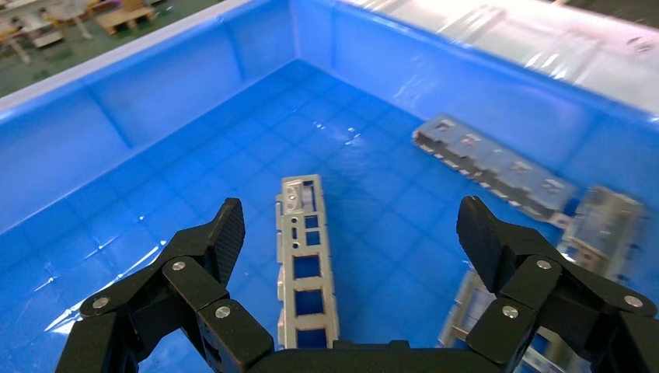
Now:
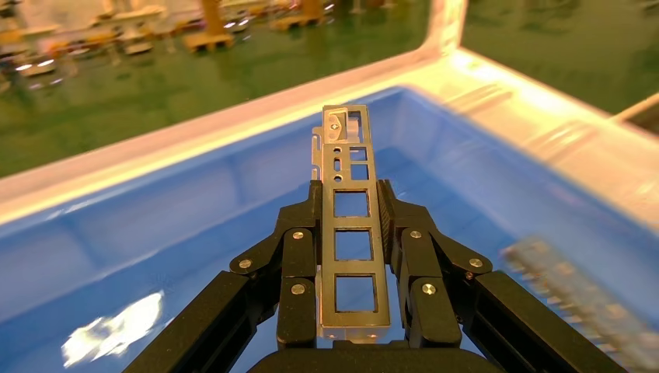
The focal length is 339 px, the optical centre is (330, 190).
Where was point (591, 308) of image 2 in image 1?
[494, 169]
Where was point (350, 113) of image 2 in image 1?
moved
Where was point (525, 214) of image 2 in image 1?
[428, 92]
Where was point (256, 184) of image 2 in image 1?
[140, 120]
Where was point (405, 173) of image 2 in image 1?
[310, 84]
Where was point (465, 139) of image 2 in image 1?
[355, 27]
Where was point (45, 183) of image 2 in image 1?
out of view
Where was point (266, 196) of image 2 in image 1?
[160, 134]
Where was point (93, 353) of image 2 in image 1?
out of view
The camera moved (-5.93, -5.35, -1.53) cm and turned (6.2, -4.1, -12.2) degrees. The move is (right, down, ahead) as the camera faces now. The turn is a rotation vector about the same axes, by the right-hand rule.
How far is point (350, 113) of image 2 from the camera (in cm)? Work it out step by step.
In image 1: it moved, so can't triangulate
Depth by eye ~ 19.7 cm
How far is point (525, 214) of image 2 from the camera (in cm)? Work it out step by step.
In image 1: (428, 92)
Lens distortion: small
Corrected for the turn = (428, 92) rotated by (-6.2, 4.1, 12.2) degrees = (467, 154)
Shift in y = 154 - 214 = -60 px
Pixels from centre = 154 - 190 = -36 px
Depth = (focal length * move down - pixels from centre * move ahead) / shift = (339 * (-5.35) - (-36) * (-1.53)) / (-60) = (-1813.65 - 55.08) / (-60) = -1868.73 / (-60) = 31.1 cm
